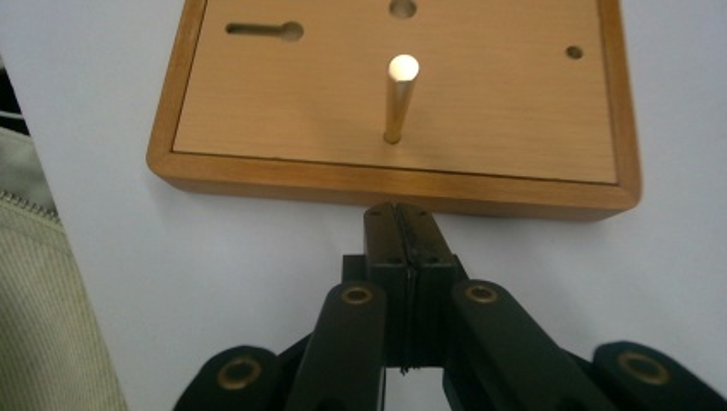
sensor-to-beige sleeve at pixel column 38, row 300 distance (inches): 6.4
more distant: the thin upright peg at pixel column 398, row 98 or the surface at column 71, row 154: surface at column 71, row 154
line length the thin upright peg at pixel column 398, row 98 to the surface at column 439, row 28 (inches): 2.5
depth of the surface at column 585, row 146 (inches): 5.2
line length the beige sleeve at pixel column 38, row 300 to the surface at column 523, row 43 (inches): 9.1
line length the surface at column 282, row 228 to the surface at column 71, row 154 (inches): 3.7
